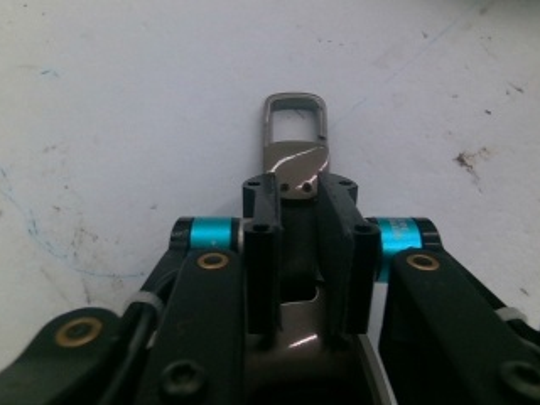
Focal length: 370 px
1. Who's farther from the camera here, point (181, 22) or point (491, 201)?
point (181, 22)
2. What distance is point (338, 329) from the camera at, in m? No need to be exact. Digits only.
0.08
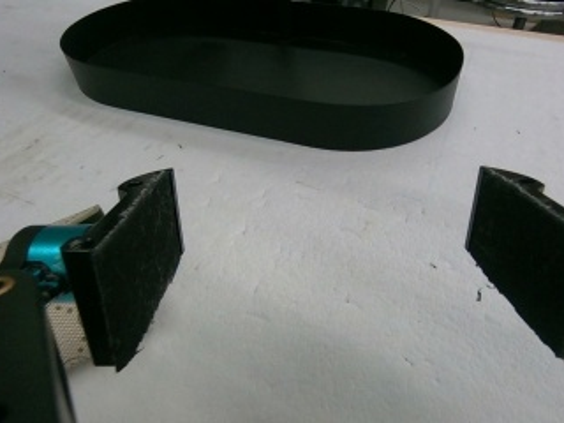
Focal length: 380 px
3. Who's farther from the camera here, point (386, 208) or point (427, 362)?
point (386, 208)
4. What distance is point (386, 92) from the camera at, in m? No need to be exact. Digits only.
0.27
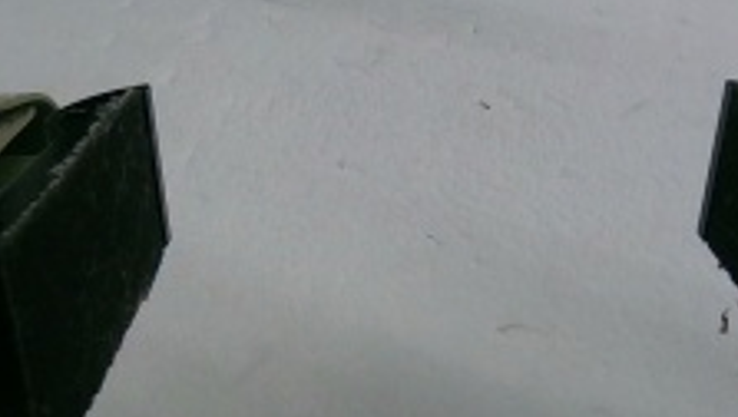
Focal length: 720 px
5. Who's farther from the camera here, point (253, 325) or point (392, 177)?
point (392, 177)
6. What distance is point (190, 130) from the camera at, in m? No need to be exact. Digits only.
0.18
